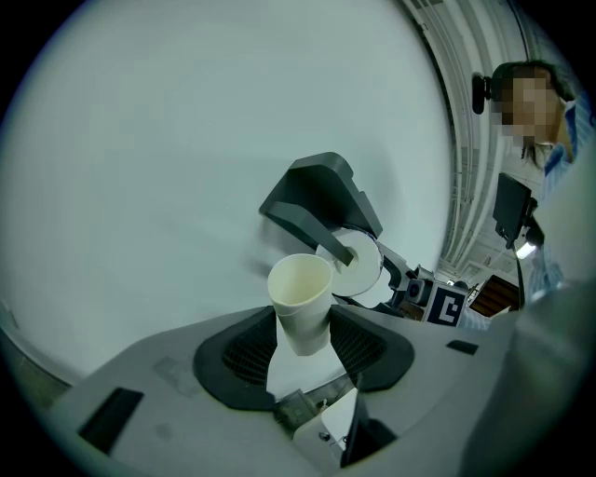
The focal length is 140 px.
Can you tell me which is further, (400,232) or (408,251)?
(408,251)

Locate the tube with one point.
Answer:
(300, 303)

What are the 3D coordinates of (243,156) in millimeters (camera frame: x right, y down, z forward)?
(-74, -106, 159)

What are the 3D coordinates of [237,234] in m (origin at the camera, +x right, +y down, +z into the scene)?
(-0.090, -0.005, 0.189)

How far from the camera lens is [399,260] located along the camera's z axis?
0.669 feet

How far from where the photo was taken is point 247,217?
18.9 cm

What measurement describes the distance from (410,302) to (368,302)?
39.5 cm

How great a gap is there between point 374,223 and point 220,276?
24.9cm

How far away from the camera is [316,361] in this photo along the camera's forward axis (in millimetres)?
460

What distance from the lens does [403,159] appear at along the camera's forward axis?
0.349 metres

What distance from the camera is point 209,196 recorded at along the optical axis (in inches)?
6.11

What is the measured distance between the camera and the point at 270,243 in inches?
8.72

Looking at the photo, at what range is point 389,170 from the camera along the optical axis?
12.75 inches

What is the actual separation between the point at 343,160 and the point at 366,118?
22.1 centimetres

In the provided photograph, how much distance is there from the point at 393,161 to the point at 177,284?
54.5cm

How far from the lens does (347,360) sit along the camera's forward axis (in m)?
0.067

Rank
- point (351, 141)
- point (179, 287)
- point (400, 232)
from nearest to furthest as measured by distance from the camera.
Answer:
point (179, 287), point (351, 141), point (400, 232)

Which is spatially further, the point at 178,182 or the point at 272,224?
the point at 272,224
